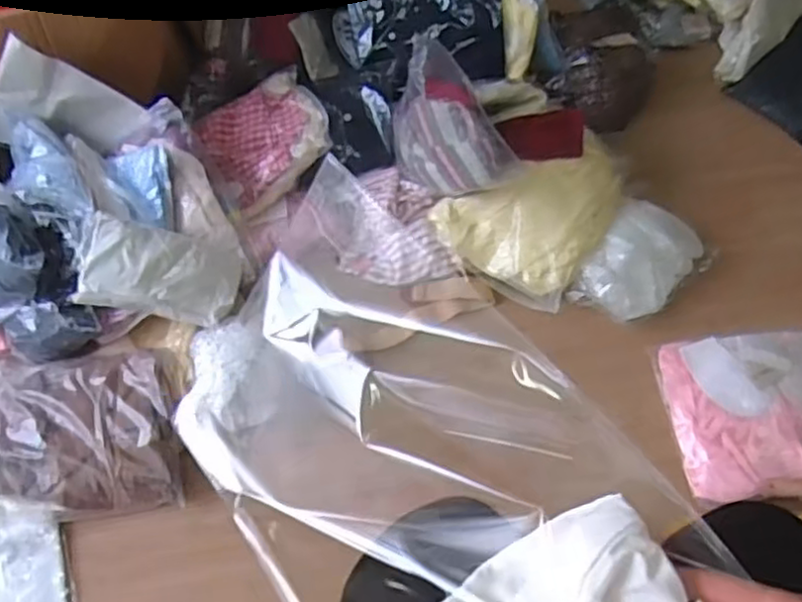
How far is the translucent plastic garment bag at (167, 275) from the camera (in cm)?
105.4
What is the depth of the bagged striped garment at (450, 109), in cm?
109.5
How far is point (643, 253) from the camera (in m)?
1.11
